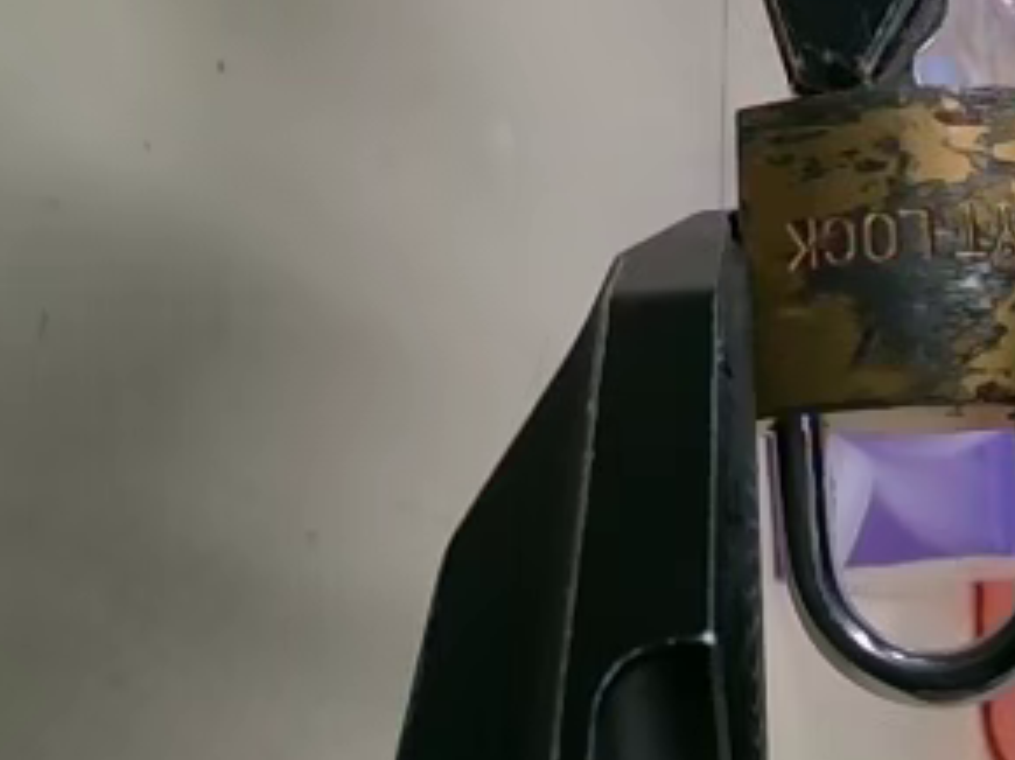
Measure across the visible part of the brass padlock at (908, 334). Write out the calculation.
Physical size ≈ 4.5 cm
Endpoints: (904, 88), (916, 698)
Size in the image = √((916 − 904)² + (698 − 88)²) = 610 px
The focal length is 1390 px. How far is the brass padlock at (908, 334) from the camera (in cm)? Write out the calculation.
Distance from the camera = focal length × physical size / size in the image = 1390 × 4.5 / 610 = 10.3 cm
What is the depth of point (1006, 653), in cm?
10.1
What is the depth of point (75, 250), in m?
0.16
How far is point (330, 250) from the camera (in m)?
0.20
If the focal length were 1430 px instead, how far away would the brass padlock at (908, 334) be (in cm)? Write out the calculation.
Distance from the camera = focal length × physical size / size in the image = 1430 × 4.5 / 610 = 10.5 cm
